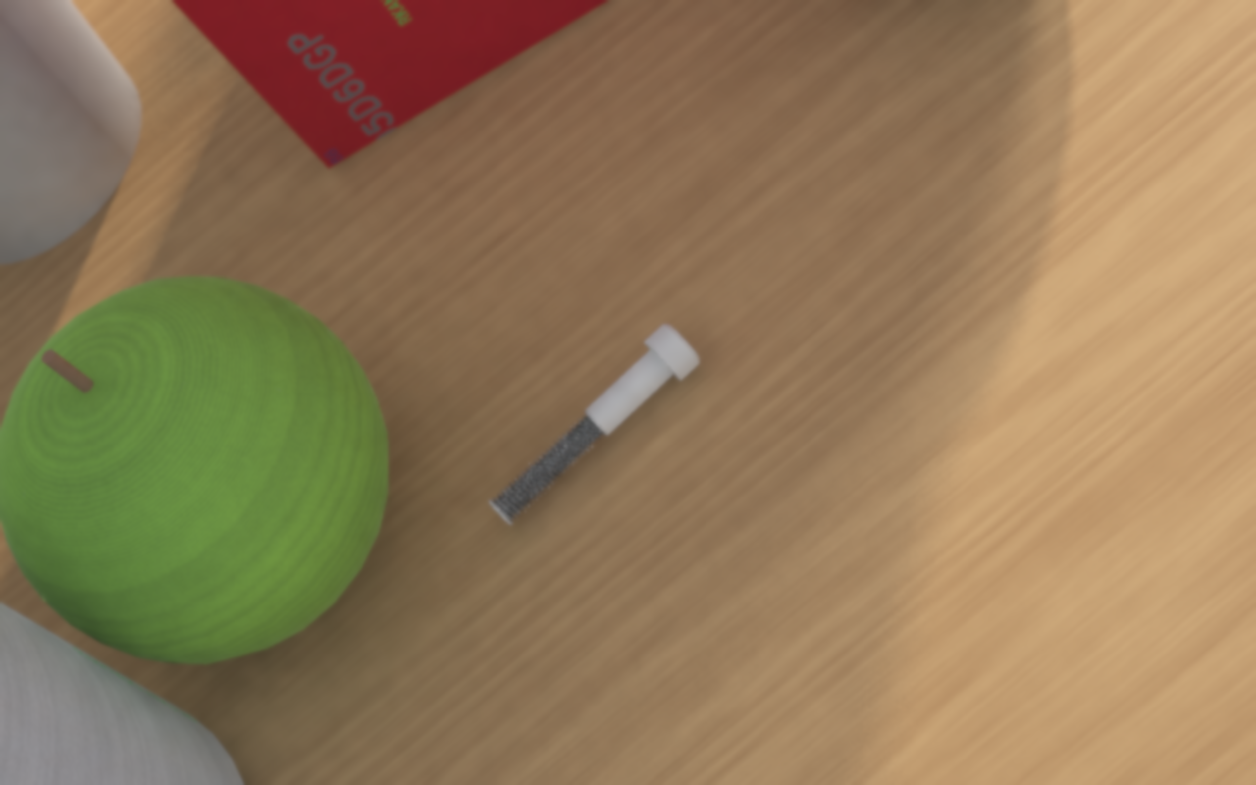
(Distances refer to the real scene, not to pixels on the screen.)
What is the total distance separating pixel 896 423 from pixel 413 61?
13.1cm

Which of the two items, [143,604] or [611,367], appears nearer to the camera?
[143,604]

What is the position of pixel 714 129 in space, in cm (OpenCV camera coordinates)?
(1.6, -5.0, 38.4)

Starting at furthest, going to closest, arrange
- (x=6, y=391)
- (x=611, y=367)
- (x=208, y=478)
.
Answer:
(x=6, y=391) > (x=611, y=367) > (x=208, y=478)

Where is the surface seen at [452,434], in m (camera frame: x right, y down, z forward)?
(-0.032, 0.008, 0.374)

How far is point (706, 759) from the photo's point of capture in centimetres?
32.3

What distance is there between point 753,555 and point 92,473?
107mm

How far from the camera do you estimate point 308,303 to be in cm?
40.5

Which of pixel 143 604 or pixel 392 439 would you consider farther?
pixel 392 439

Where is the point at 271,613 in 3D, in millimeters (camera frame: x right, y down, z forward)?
(-59, 36, 336)

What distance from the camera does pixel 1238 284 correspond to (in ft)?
1.06

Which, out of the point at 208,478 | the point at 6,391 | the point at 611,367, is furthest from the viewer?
the point at 6,391

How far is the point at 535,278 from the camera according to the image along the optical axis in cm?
38.4

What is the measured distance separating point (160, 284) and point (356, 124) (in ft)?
0.26

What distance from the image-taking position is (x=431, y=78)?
0.41 m

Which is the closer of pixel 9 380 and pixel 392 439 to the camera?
pixel 392 439

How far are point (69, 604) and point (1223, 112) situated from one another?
20.8 centimetres

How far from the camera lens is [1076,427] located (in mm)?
324

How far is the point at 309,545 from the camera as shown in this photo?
1.091ft

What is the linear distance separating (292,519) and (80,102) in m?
0.14

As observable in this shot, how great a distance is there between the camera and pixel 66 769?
0.30 meters

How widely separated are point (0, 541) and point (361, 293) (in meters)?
0.09

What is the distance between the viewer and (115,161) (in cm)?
44.2
